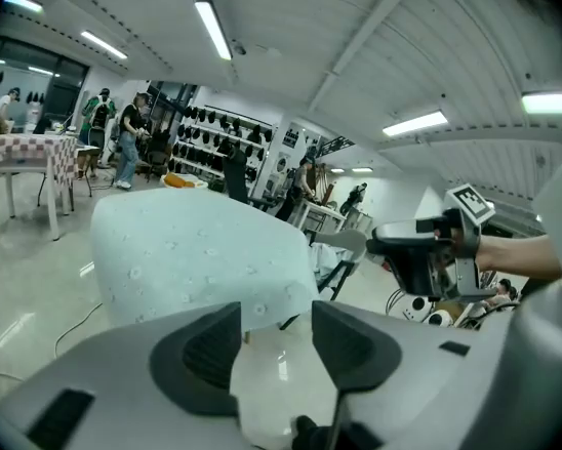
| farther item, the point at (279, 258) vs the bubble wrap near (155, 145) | not visible |
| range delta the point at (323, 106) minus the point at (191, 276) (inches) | 106.4 |
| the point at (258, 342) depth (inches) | 30.9 |
